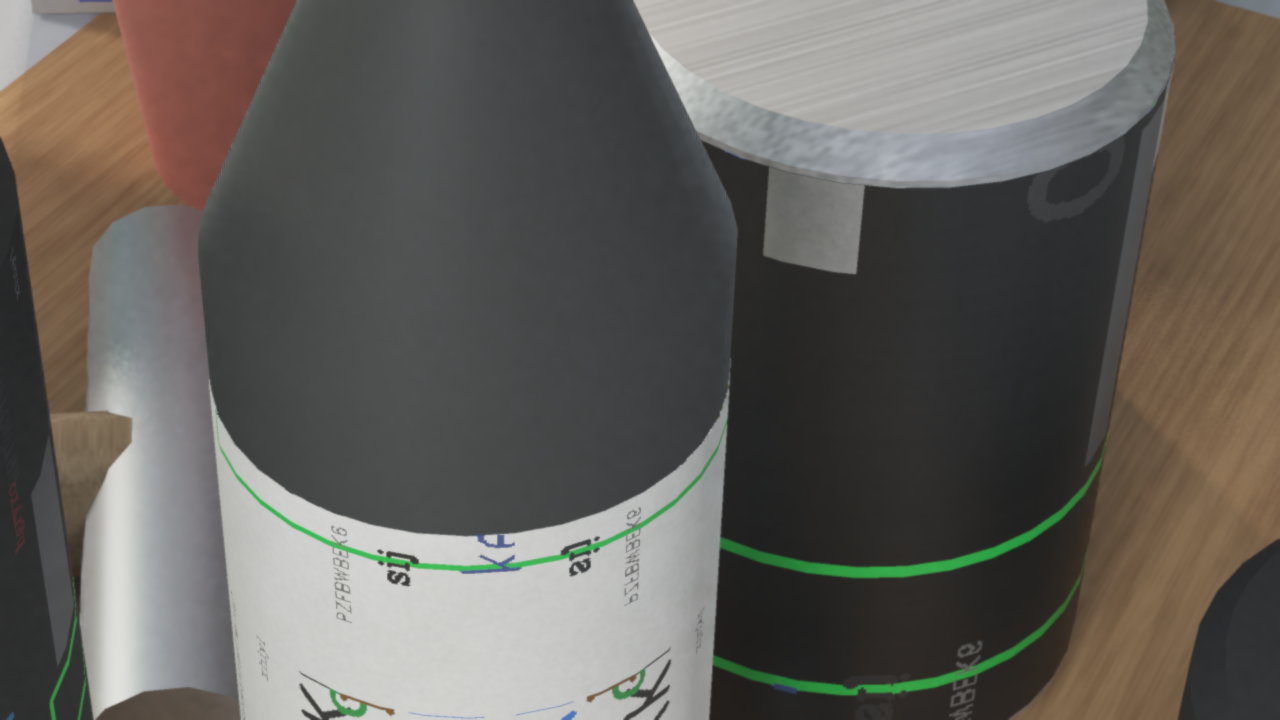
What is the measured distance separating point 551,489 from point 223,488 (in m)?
0.043

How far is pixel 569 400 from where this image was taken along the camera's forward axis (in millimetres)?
267

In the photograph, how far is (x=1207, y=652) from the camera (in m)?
0.368

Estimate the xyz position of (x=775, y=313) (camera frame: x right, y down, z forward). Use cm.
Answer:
(1.7, -0.6, 34.0)

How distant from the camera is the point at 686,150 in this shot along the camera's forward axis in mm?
276

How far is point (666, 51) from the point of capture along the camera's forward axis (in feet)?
1.107

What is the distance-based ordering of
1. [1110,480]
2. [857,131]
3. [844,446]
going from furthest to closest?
1. [1110,480]
2. [844,446]
3. [857,131]

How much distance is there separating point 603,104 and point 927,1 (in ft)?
0.317

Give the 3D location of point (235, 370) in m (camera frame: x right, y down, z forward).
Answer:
(-0.041, 0.001, 0.278)

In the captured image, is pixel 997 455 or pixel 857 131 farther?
pixel 997 455

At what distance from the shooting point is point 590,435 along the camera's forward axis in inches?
10.69

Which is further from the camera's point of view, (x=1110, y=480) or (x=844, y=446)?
(x=1110, y=480)

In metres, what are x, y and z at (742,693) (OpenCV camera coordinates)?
(0.014, 0.047, 0.384)

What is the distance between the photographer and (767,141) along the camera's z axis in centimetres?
32.7

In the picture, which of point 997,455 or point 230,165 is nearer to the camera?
point 230,165

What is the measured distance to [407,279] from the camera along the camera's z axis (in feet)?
0.858

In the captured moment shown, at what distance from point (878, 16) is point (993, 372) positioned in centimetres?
4.7

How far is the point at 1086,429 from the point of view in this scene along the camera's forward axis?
14.51 inches

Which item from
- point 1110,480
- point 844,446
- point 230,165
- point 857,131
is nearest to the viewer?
point 230,165

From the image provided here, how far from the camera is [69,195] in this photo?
497 mm

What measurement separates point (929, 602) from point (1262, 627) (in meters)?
0.045

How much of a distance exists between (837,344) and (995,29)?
4.4cm

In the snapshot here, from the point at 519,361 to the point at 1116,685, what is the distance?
17.3 cm
